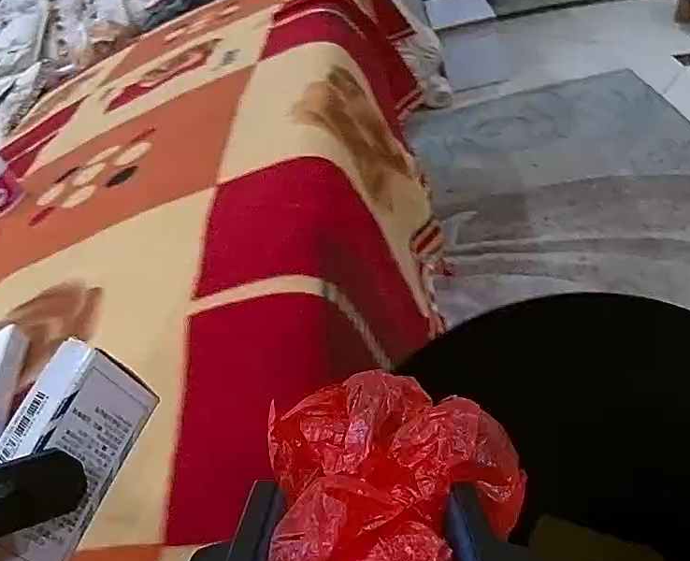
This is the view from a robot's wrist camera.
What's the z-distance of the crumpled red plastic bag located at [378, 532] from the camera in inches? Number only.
3.9
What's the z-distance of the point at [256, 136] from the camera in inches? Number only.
17.8
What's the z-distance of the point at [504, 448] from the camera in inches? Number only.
4.8
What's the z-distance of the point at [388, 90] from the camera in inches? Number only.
28.6
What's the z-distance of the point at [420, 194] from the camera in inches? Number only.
24.1
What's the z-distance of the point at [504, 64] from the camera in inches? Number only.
56.3
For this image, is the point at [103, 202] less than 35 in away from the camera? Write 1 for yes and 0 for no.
1
